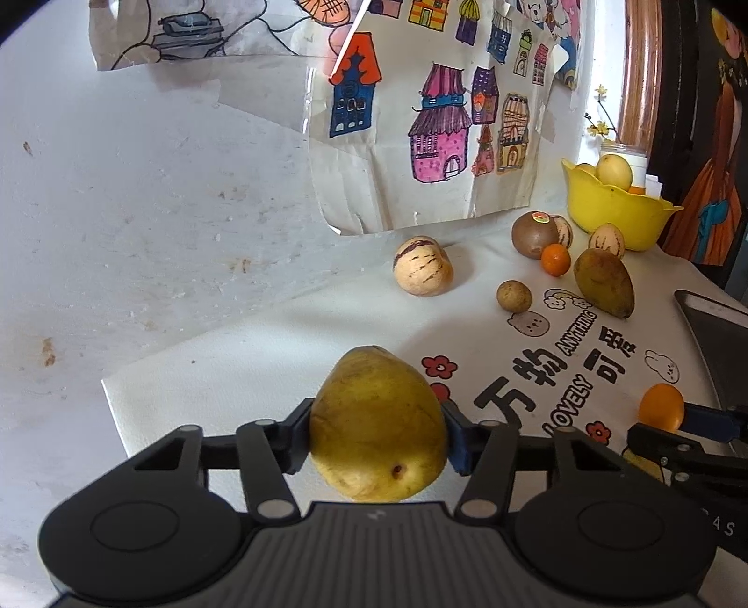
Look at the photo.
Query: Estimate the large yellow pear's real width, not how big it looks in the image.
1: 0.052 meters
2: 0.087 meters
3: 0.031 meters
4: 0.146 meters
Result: 1
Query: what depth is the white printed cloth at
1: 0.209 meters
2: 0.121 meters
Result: 1
